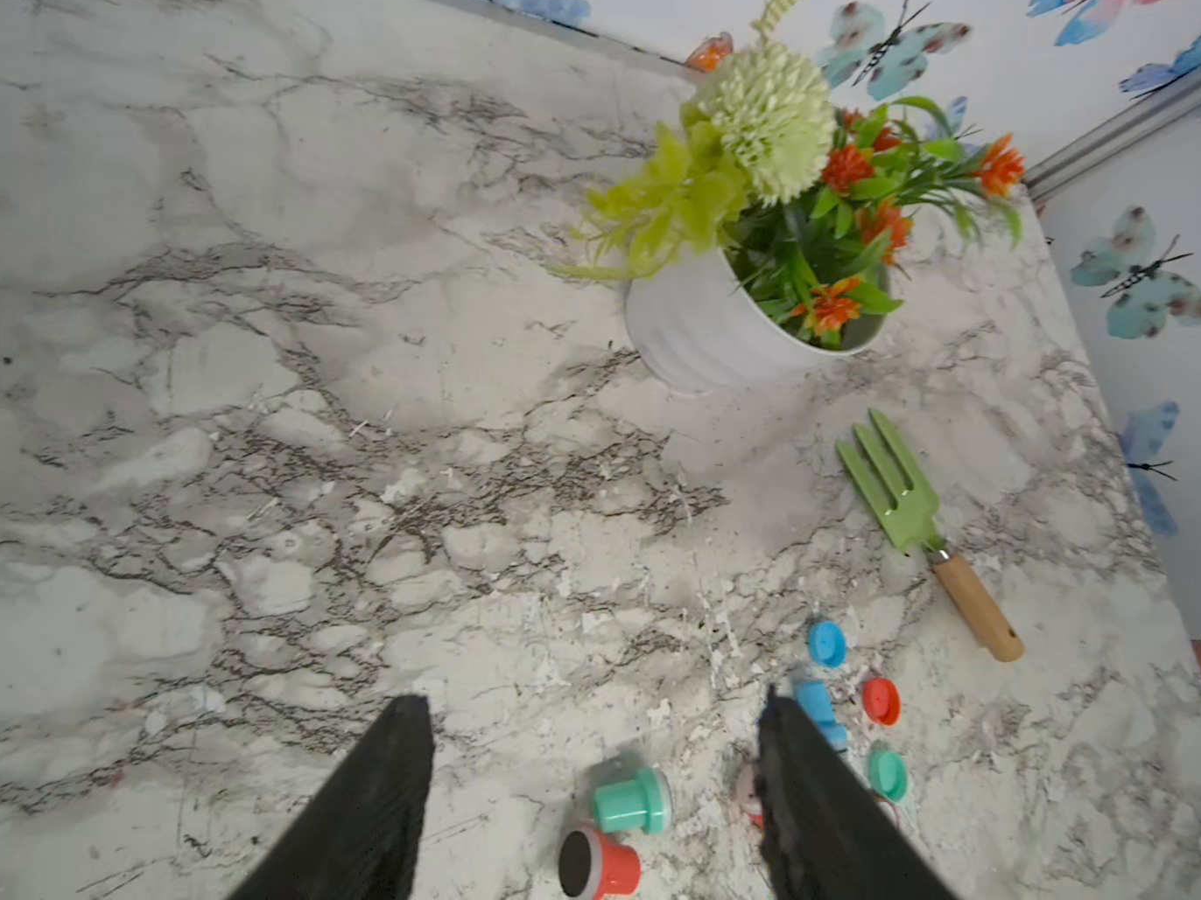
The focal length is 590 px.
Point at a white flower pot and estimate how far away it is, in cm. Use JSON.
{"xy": [704, 332], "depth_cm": 31.0}
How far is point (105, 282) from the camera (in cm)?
26.2
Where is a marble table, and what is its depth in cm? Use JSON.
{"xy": [104, 395], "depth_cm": 25.1}
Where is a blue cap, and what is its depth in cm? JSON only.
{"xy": [826, 644], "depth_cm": 38.2}
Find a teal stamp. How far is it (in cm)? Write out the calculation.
Location: (629, 799)
Edges: (592, 800), (670, 800)
Apparent size = 670 − 592 = 78 px
True size ≈ 3.7 cm
Depth = focal length × true size / apparent size = 590 × 3.7 / 78 = 28.0 cm
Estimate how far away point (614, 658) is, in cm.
31.8
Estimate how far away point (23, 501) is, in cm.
22.9
